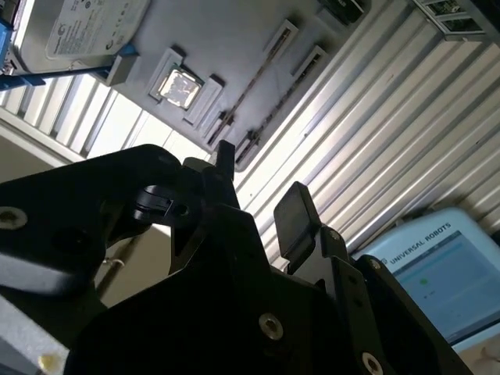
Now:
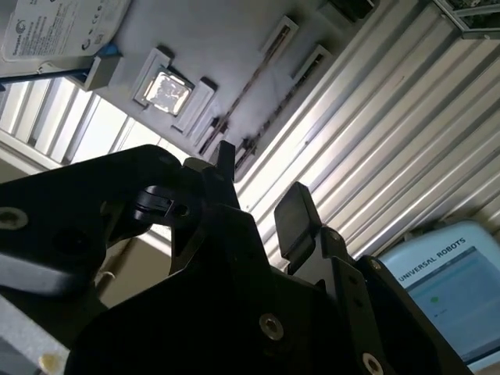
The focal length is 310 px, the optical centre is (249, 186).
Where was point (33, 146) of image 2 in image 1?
[54, 138]
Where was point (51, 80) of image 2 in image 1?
[73, 77]
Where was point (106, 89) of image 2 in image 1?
[124, 85]
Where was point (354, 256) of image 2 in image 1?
[349, 241]
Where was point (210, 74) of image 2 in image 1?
[218, 72]
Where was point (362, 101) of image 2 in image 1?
[356, 97]
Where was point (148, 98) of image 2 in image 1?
[162, 93]
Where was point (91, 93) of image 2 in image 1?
[109, 88]
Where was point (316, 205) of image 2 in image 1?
[315, 193]
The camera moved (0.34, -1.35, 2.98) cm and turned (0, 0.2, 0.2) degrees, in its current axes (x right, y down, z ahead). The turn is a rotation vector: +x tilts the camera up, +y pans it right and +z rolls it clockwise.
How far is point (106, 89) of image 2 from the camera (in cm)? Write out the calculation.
Same point in image 1: (124, 85)
Lens distortion: small
With the camera's turn undone = (124, 85) rotated by (0, -0.2, -0.2) degrees = (122, 85)
Disparity in x = 122 − 106 = 16 px
Pixels from centre = 122 − 249 = -127 px
Depth = (focal length × move right − pixels from centre × move ahead) ÷ disparity = (310 × 0.34 − (-127) × 2.98) ÷ 16 = (105.4 − (-378.46)) ÷ 16 = 483.86 ÷ 16 = 30.2 cm
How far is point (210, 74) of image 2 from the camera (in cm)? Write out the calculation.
Same point in image 1: (218, 72)
Lens distortion: small
With the camera's turn undone = (218, 72) rotated by (0, -0.2, -0.2) degrees = (217, 72)
Disparity in x = 217 − 210 = 7 px, too small to triangulate
Depth ≈ 28.4 cm
